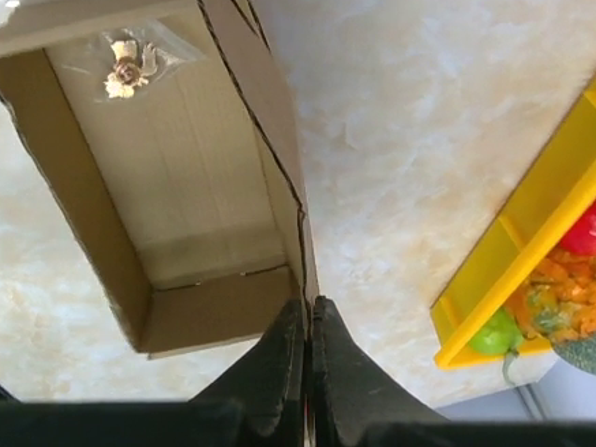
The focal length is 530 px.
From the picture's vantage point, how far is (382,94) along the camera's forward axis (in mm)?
320

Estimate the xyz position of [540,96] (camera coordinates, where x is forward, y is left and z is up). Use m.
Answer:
(0.353, -0.162, 0.085)

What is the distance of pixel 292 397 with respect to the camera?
8.1cm

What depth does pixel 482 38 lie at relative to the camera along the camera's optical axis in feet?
1.001

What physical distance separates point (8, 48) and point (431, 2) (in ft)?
0.656

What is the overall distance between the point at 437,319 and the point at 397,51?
32.7 cm

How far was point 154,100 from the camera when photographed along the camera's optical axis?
0.868 feet

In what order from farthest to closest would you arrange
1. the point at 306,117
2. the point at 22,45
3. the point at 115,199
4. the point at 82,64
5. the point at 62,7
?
the point at 306,117, the point at 115,199, the point at 82,64, the point at 62,7, the point at 22,45

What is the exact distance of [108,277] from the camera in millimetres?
279

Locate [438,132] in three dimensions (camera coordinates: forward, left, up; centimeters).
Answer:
(35.7, -9.4, 6.0)

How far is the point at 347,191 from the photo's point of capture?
15.03 inches

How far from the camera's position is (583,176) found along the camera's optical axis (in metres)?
0.343

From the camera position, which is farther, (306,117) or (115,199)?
(306,117)

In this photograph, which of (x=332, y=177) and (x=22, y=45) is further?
(x=332, y=177)

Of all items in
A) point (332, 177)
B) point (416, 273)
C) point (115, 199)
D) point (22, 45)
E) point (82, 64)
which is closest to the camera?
point (22, 45)

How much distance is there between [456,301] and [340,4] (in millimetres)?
329

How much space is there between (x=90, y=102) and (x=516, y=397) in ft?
2.937

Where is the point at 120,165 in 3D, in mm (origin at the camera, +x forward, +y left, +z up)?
(284, 94, 31)

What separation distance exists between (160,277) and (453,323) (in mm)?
297

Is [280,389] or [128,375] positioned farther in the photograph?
[128,375]

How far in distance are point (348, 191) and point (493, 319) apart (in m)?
0.221

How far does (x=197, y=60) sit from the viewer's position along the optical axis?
0.839ft

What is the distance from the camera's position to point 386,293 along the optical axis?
51.7cm
